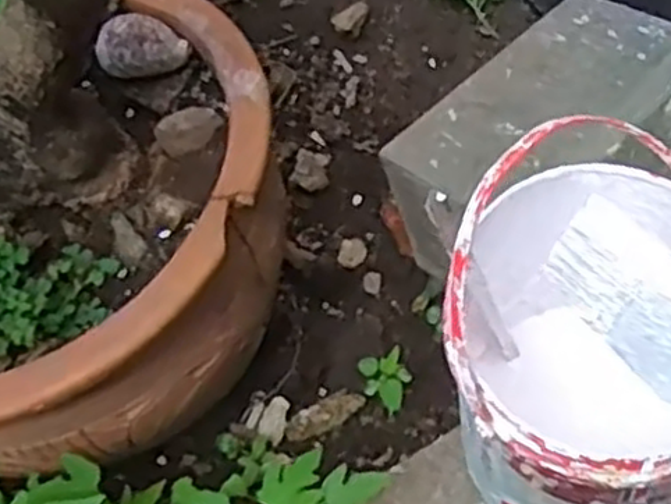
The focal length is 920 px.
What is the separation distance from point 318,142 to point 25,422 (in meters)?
0.444

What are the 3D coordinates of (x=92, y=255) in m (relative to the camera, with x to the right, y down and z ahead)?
(-0.158, 0.001, 0.638)

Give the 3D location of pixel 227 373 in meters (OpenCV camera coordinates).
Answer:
(-0.076, 0.087, 0.698)

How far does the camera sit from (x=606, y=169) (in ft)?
1.750

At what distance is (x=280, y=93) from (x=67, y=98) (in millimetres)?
376

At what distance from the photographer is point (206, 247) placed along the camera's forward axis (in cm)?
58.1

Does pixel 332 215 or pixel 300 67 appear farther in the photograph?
pixel 300 67

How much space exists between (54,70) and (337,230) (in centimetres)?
36.9

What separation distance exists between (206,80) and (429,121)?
0.174 metres

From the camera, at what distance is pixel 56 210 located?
0.672 m

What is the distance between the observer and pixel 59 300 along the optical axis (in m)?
0.619

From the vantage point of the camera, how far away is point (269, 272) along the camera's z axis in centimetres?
68.3

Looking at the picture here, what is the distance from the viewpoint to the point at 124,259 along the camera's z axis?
655mm

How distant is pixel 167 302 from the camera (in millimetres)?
570

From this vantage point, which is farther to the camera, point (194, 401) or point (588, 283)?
point (194, 401)

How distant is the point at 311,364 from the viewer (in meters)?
0.804

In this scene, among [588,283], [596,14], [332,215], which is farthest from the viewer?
[332,215]

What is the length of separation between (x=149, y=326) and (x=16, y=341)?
0.090 metres

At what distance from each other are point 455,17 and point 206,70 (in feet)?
1.288

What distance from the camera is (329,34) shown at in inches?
40.13

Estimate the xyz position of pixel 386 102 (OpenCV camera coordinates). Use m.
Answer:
(0.053, -0.158, 0.959)

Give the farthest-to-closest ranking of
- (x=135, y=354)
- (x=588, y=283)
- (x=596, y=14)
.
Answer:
(x=596, y=14) > (x=135, y=354) > (x=588, y=283)
